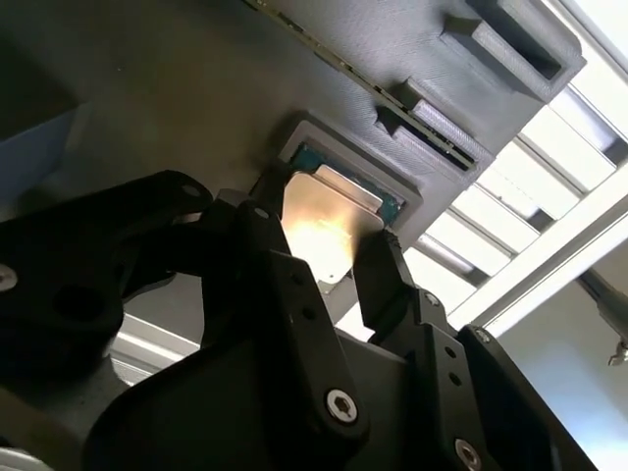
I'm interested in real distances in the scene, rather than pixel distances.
As the crow flies, the spot at pixel [92, 131] to the spot at pixel [25, 220] is 89 millimetres.
The spot at pixel [338, 401] appears at a camera distance of 64 millimetres.
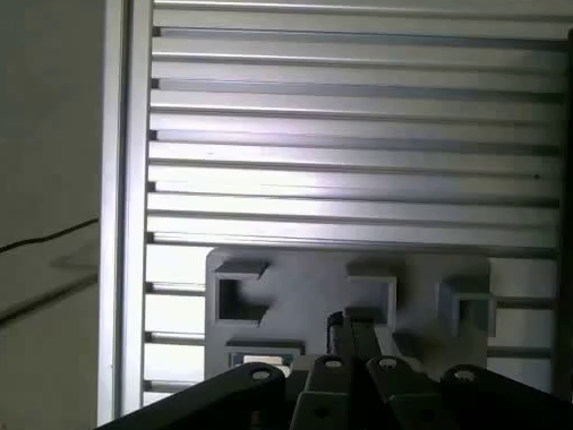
As the crow flies, the spot at pixel [358, 40] to the spot at pixel [86, 186] is 1038 millimetres.
The spot at pixel [358, 40] appears at a camera distance of 332 millimetres.
